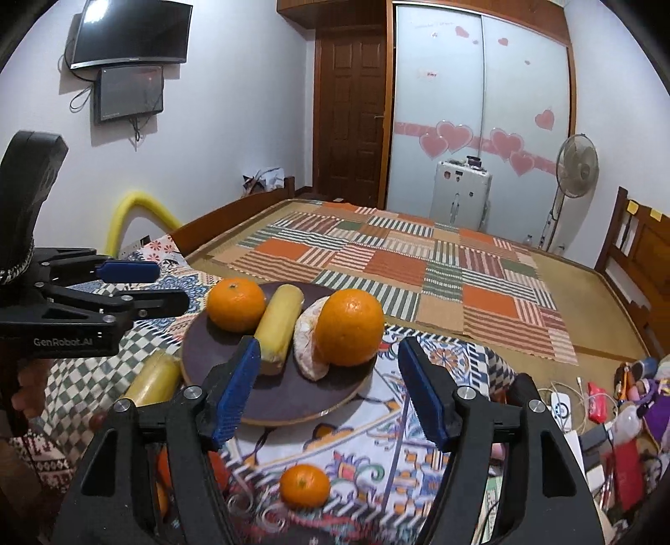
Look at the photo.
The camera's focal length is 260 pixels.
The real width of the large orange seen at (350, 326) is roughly 5.2 cm.
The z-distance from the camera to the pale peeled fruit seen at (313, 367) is 21.6 cm.
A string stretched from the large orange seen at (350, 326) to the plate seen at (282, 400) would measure 8.4 cm.
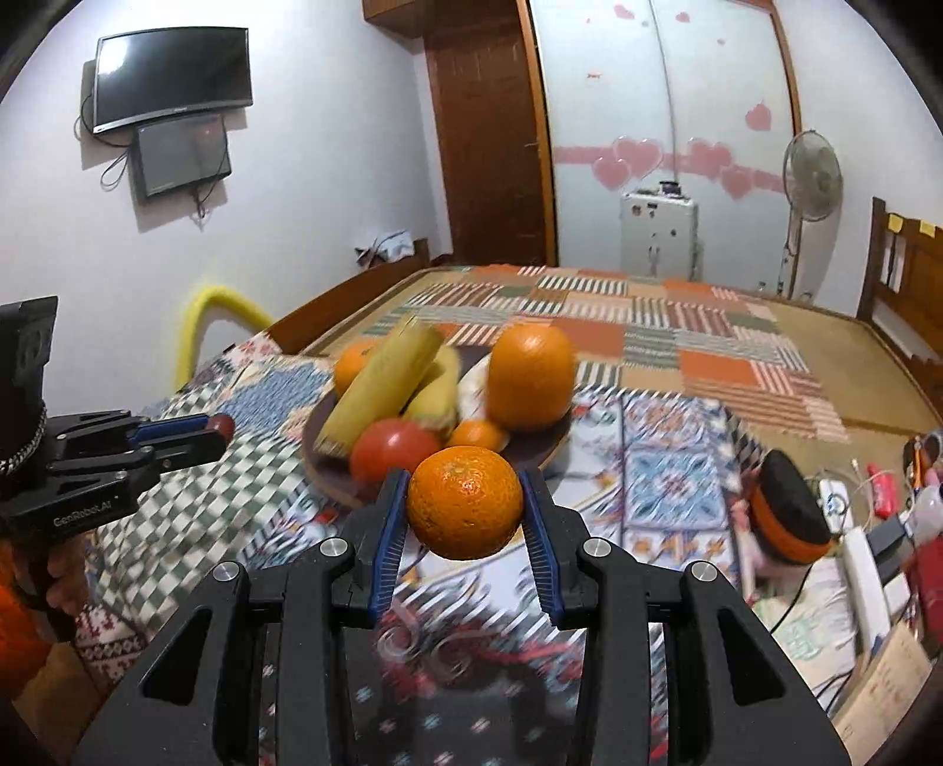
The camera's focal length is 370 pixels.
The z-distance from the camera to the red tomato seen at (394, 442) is 17.6 cm.
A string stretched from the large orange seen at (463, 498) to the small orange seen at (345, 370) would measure 19.7 cm.
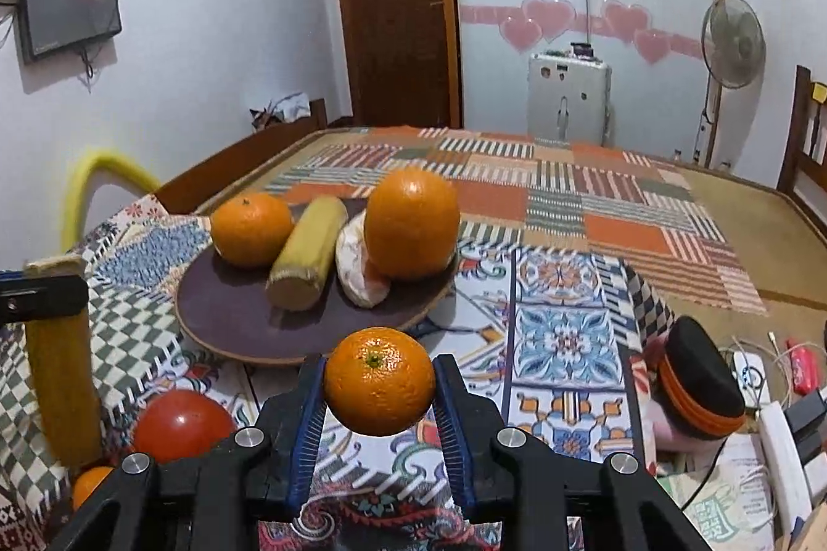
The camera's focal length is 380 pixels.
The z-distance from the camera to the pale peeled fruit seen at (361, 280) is 23.1 cm.
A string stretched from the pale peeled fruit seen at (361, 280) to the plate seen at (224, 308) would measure 9.5 cm.
